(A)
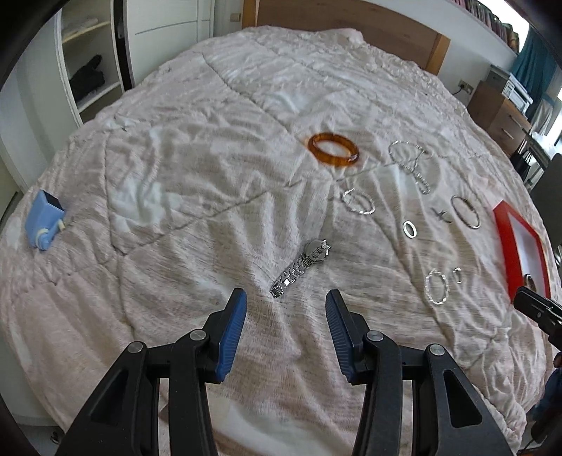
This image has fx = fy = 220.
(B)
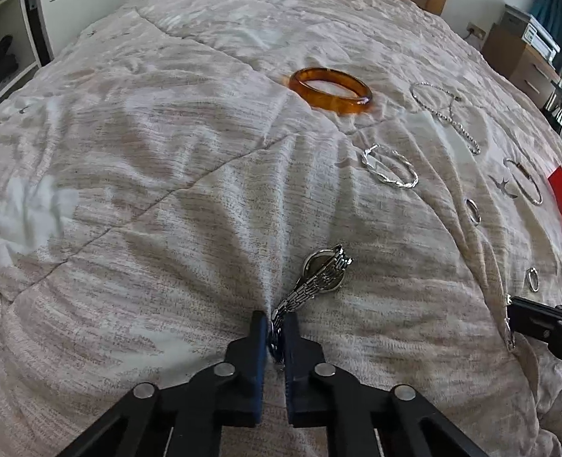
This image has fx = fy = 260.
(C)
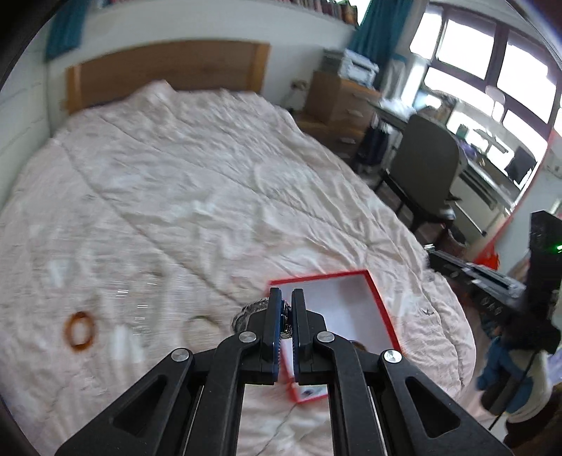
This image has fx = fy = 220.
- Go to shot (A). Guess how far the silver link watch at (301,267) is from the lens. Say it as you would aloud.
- One hundred ninety-six millimetres
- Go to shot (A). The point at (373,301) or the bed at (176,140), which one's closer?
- The point at (373,301)
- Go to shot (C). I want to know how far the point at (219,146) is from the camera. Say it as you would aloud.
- Seven hundred twenty-five millimetres
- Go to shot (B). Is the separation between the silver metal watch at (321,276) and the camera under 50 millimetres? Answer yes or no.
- No
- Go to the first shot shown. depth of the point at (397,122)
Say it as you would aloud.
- Three hundred eighty millimetres
